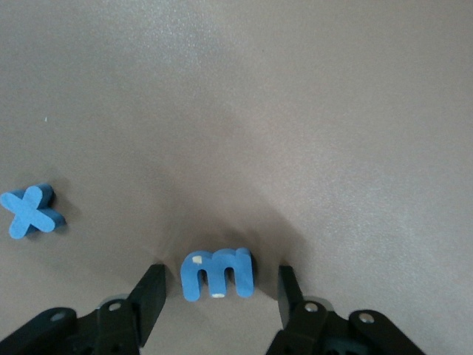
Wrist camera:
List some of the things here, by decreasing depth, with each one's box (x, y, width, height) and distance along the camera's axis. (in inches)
- blue foam letter m: [180, 248, 74, 54]; 5.5 in
- blue foam letter x: [0, 183, 65, 56]; 5.5 in

